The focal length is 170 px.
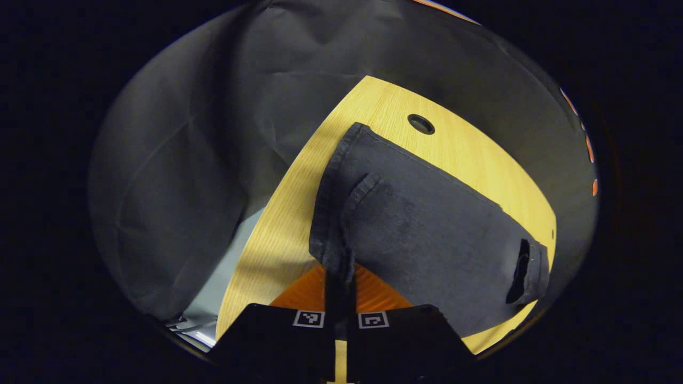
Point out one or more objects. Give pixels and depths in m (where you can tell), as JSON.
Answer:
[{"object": "light wooden table", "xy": [278, 235], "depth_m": 0.178}, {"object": "jeans", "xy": [421, 235]}]

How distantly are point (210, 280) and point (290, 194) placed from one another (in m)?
1.134

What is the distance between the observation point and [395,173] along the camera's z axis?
0.741 feet

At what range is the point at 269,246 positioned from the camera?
0.171 meters

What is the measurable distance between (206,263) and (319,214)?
2.920 ft

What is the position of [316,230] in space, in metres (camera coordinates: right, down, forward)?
(-0.028, 0.043, 0.184)

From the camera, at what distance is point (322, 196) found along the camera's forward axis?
0.653 ft

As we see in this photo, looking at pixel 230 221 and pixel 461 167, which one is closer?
pixel 461 167

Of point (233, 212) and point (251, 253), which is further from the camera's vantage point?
point (233, 212)

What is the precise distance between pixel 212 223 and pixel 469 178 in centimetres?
85.8

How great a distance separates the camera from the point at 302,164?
0.708ft

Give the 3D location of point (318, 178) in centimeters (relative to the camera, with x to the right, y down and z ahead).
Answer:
(-2.9, -2.4, 20.9)

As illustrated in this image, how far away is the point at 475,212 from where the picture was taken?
9.05 inches

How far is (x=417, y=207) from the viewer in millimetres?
219

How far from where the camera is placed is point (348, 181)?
21.3 cm

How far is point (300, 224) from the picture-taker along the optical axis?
187 millimetres

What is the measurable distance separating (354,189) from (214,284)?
117.9 centimetres
